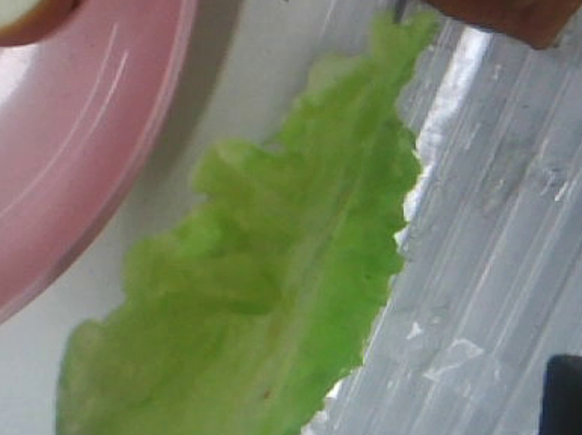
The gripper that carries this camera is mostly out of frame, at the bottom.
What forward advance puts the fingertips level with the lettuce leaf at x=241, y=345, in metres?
0.008 metres
